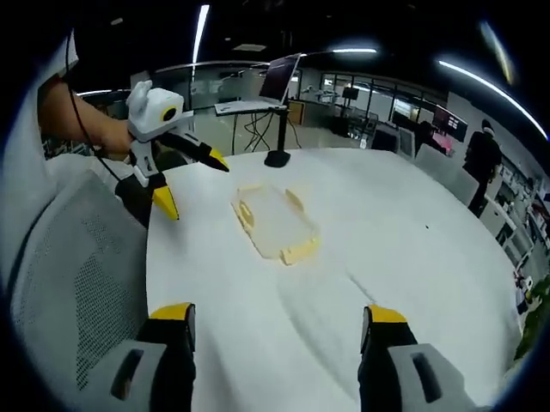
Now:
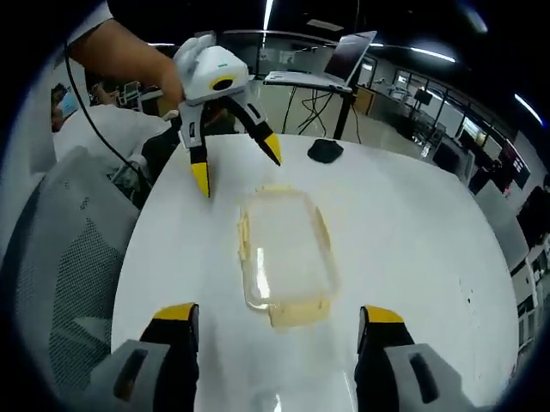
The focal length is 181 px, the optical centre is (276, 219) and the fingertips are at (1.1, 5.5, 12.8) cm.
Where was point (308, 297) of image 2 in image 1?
[301, 239]
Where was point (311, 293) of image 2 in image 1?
[302, 237]
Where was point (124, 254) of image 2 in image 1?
[144, 273]
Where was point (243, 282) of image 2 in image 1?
[253, 244]
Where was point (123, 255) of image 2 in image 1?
[143, 274]
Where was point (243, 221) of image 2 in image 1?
[240, 207]
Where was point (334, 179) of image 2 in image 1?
[291, 176]
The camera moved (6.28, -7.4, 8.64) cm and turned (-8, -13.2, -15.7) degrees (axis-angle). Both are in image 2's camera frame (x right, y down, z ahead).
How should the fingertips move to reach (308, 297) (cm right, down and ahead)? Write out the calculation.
Same point in image 1: (301, 239)
Lens distortion: too large to triangulate
Depth ~ 18.9 cm
Right of the camera ~ 3.6 cm
Down from the camera ~ 8.8 cm
Offset = (right, down, depth) - fingertips = (3.6, 8.8, 18.9) - (1.1, 5.5, 12.8) = (2.5, 3.3, 6.1) cm
If I closed now, would that point be between the fingertips? no
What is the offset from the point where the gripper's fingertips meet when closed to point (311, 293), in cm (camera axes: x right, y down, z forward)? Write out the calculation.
Same point in image 1: (302, 237)
Lens distortion: too large to triangulate
Depth ~ 19.2 cm
Right of the camera ~ 4.0 cm
Down from the camera ~ 8.5 cm
Offset = (right, down, depth) - fingertips = (4.0, 8.5, 19.2) - (1.1, 5.5, 12.8) = (2.9, 3.0, 6.4) cm
If I closed now, would that point be between the fingertips? no
